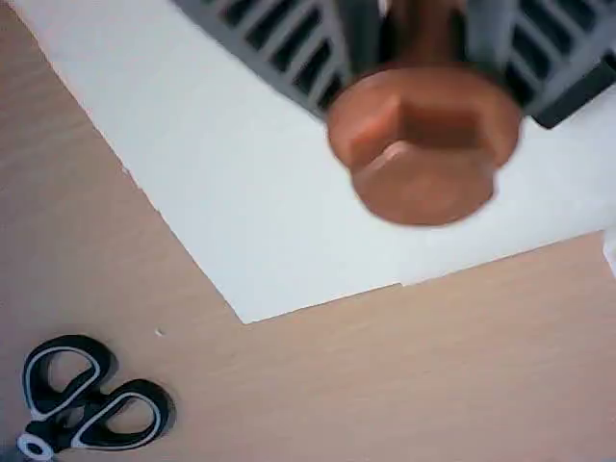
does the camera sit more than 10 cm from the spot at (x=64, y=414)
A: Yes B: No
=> A
